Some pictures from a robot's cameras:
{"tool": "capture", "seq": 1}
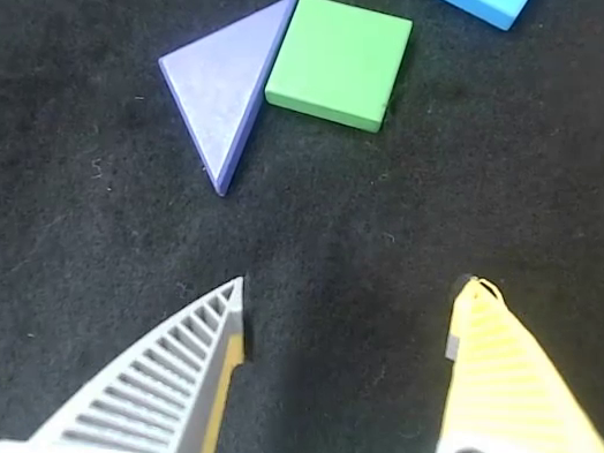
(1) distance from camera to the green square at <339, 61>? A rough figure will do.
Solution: 16 cm
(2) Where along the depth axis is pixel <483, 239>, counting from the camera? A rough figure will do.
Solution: 16 cm
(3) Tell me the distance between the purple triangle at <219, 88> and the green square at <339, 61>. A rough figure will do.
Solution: 4 cm
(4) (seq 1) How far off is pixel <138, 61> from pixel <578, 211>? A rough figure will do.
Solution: 14 cm
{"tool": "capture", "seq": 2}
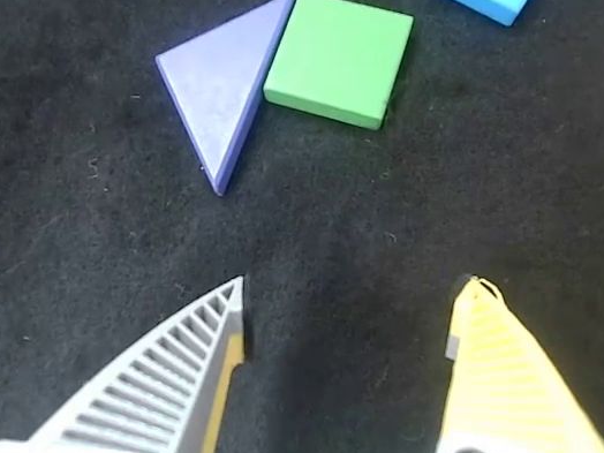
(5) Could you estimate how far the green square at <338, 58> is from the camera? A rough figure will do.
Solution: 16 cm
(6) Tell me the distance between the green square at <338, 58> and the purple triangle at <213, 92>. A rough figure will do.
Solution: 4 cm
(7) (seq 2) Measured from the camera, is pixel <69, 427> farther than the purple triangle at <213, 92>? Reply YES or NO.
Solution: NO
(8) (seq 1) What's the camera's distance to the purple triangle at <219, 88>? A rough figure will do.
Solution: 16 cm
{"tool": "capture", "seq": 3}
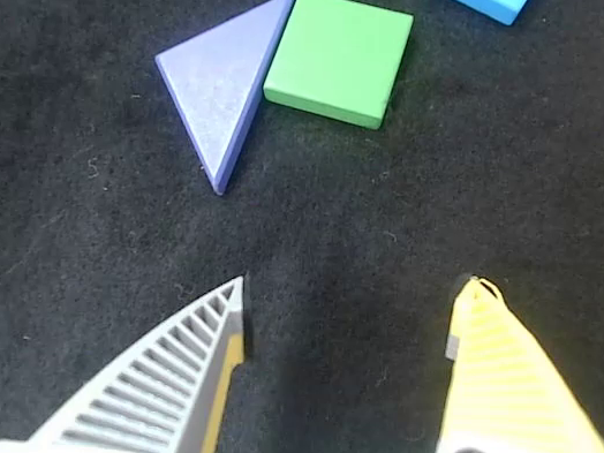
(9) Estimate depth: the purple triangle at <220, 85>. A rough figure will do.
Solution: 16 cm
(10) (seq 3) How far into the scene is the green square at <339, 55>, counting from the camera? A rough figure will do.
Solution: 16 cm
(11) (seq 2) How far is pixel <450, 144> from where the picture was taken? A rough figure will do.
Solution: 16 cm
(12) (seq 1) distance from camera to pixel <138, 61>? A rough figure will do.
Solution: 17 cm
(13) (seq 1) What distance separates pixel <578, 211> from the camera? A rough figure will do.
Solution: 16 cm
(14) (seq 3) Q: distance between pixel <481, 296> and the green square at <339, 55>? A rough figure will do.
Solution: 8 cm
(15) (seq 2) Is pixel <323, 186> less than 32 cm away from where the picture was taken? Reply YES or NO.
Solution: YES
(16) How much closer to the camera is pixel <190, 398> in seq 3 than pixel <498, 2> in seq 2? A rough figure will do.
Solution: 7 cm
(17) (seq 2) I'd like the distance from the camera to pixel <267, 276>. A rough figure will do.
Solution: 16 cm
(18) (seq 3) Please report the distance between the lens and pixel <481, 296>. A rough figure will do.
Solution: 12 cm
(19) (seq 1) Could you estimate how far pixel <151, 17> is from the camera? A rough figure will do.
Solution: 17 cm
